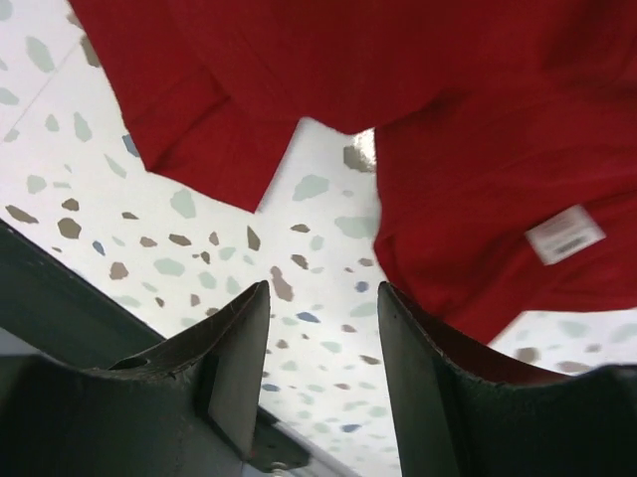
What is the distance between pixel (270, 248) and pixel (430, 253), measured point to point, in centimeters? Roughly is fine. Answer in a sentence. -> Between pixel (270, 248) and pixel (430, 253), the distance is 9 centimetres.
Is pixel (348, 382) nearer the camera than pixel (238, 69), or is it the reverse? Answer in a sentence. -> Comparing pixel (348, 382) with pixel (238, 69), the nearer to the camera is pixel (238, 69).
Pixel (430, 253) further away than pixel (593, 119)? True or false? -> true
Distance of pixel (191, 426) from the lens, in centimeters? Roughly is fine. Answer in a sentence. -> The camera depth at pixel (191, 426) is 6 centimetres.
Say whether pixel (79, 100) is located less than 8 centimetres from the camera that shot this. True or false? -> false
Is distance camera to pixel (270, 248) smaller than 50 centimetres? True or false? -> true
